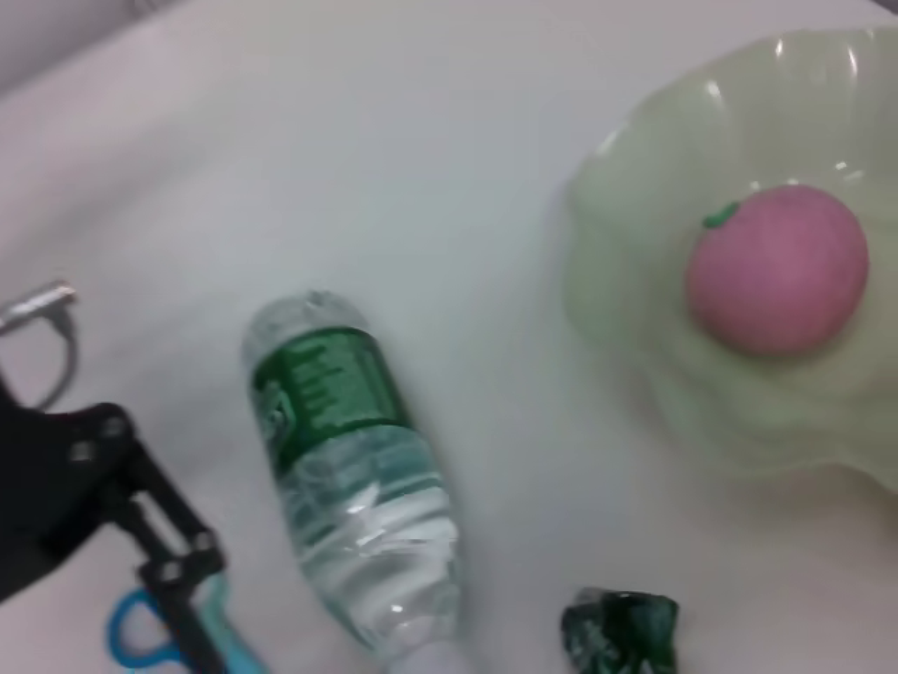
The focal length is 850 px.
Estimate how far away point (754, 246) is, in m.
0.31
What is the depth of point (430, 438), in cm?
36.6
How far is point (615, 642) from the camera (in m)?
0.28
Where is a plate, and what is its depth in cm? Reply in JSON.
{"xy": [633, 282], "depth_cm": 34.9}
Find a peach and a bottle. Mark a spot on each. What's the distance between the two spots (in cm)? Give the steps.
Peach: at (776, 267), depth ≈ 30.8 cm
Bottle: at (352, 485), depth ≈ 29.7 cm
Difference across the image ≈ 17.0 cm
Depth difference = 30.8 - 29.7 = 1.1 cm
Distance = sqrt(difference across the image^2 + depth difference^2) = sqrt(17.0^2 + 1.1^2) = 17.0 cm
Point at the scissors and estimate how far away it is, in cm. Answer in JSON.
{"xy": [142, 631], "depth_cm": 34.3}
